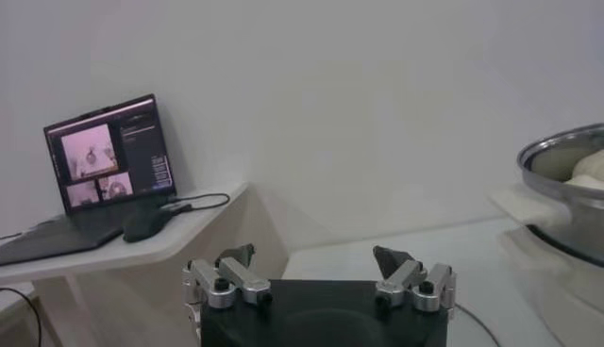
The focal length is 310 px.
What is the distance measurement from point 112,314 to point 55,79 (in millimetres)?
716

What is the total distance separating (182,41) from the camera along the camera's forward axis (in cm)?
72.5

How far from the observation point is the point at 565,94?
60.1cm

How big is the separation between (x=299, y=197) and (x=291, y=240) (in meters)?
0.120

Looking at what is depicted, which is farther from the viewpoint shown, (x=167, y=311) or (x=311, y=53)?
(x=167, y=311)

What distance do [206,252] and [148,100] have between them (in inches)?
16.55

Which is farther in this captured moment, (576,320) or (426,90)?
(426,90)

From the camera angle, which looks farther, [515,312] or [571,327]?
[515,312]

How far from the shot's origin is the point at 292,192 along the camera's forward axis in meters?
0.763

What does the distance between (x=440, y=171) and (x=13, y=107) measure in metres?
1.135

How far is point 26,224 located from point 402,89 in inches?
45.47

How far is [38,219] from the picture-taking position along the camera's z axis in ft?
3.065

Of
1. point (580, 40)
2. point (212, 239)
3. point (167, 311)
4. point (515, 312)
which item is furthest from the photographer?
point (167, 311)

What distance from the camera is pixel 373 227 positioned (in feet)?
2.435

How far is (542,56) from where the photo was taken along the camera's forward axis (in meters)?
0.593

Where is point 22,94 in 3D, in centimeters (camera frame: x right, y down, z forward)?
(-76.9, -21.9, 84.1)

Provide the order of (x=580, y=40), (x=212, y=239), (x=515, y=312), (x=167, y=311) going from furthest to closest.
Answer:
(x=167, y=311) > (x=212, y=239) > (x=580, y=40) > (x=515, y=312)

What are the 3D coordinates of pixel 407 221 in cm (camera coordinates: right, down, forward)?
(24.1, 10.7, 72.2)

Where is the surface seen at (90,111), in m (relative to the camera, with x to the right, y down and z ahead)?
(-0.566, -0.168, 0.816)

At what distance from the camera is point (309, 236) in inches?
30.71

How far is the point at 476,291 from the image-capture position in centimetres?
49.3

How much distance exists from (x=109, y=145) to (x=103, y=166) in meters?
0.060

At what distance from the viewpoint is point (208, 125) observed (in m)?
0.764
